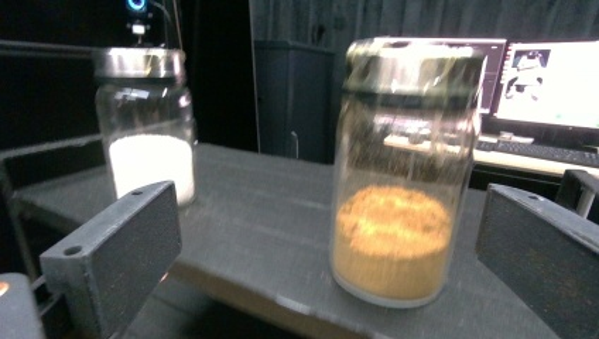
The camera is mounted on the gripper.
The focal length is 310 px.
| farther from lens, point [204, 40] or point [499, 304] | Point [204, 40] |
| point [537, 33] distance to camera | 1.539m |
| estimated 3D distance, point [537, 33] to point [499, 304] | 1.940m |
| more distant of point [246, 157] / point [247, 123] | Point [247, 123] |
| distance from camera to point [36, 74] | 0.962m |
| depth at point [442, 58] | 0.106m |
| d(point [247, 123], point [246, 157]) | 0.980m |
